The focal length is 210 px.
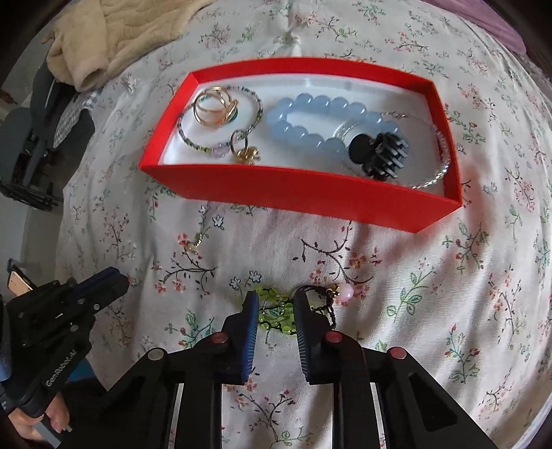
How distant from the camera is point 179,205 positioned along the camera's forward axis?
0.527 feet

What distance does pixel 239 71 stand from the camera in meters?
0.117

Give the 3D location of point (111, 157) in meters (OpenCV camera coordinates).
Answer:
(-0.249, -0.129, 0.229)

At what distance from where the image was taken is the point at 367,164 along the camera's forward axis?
0.081 m

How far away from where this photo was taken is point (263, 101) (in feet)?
0.395

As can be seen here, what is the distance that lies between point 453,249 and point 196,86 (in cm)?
22.9

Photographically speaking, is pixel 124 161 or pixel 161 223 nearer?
pixel 161 223

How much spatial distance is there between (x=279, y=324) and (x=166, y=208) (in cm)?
12.8

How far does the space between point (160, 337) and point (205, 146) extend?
146 millimetres

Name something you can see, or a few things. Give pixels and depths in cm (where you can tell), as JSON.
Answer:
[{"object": "green bead bracelet", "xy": [276, 316]}, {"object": "red jewelry box", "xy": [303, 192], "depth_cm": 10.6}, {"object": "pink bead", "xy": [346, 292], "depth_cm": 12.6}, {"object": "small gold charm", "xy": [194, 246], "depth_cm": 15.2}, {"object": "beige blanket", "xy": [104, 45]}, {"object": "blue bead bracelet", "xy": [310, 120]}]

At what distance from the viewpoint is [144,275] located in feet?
0.516

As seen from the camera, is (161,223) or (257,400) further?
(161,223)

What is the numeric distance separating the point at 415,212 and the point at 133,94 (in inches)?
18.20

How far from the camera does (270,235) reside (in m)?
0.142

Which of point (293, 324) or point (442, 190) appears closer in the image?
point (442, 190)

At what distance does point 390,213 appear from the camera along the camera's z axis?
0.337 feet

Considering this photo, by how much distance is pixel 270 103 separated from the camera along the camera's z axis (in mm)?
119

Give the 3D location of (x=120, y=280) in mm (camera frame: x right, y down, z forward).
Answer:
(-127, 30, 137)
